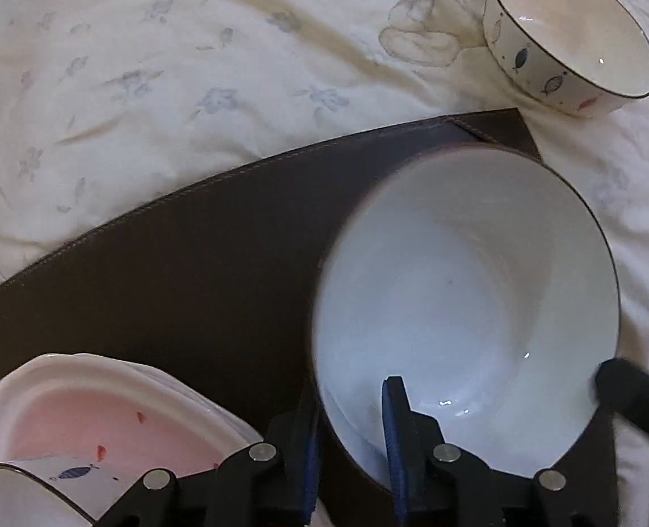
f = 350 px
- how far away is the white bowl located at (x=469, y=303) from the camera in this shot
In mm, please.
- The camera is 134 mm from the white bowl located at (x=469, y=303).
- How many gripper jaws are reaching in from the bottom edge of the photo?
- Two
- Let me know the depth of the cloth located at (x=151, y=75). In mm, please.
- 176 mm or so.
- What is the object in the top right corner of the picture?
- A white bowl with small fish patterns
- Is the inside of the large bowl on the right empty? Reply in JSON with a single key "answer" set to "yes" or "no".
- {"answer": "yes"}
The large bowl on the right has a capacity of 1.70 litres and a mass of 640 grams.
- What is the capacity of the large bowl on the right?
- The large bowl on the right has a capacity of 1.70 litres.
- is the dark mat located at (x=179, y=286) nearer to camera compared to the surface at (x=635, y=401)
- No.
